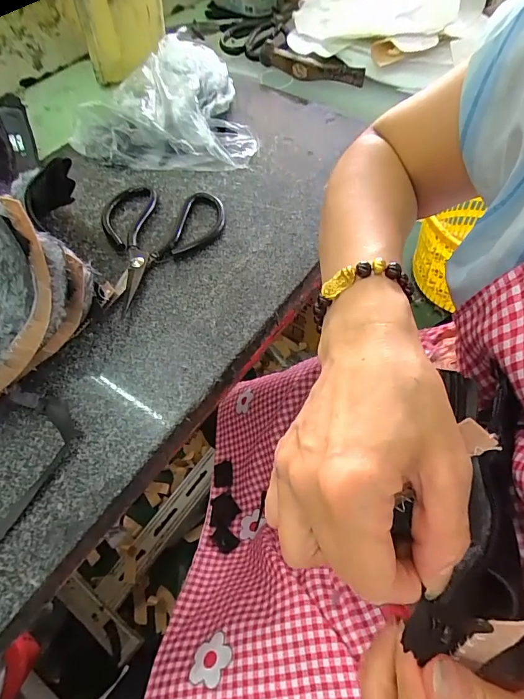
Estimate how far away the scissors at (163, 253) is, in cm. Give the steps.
Opposite edges: (103, 307), (224, 208)
Actual span parallel to the image plane ≈ 14.9 cm
Span in the image = √((224 - 103)² + (307 - 208)²) = 156 px
Focal length ≈ 400 px
Distance from the camera = focal length × actual span / span in the image = 400 × 14.9 / 156 = 38.2 cm
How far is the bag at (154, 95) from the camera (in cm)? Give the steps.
Opposite edges: (70, 140), (257, 141)
Actual span parallel to the image plane ≈ 21.2 cm
Span in the image = √((257 - 70)² + (141 - 140)²) = 187 px
Distance from the camera = focal length × actual span / span in the image = 400 × 21.2 / 187 = 45.3 cm
